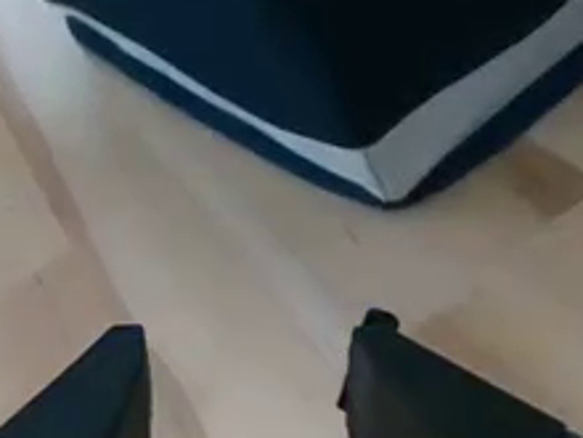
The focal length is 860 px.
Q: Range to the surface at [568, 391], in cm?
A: Around 21.0 centimetres
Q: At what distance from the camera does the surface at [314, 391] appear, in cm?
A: Around 23.0 centimetres
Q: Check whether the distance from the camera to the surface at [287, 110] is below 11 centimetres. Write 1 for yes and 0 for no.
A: 0
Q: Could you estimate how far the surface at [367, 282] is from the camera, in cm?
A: Around 25.0 centimetres
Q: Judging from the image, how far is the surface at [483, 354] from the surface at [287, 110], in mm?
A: Around 80 millimetres
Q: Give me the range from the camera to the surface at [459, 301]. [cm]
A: Around 23.6 centimetres
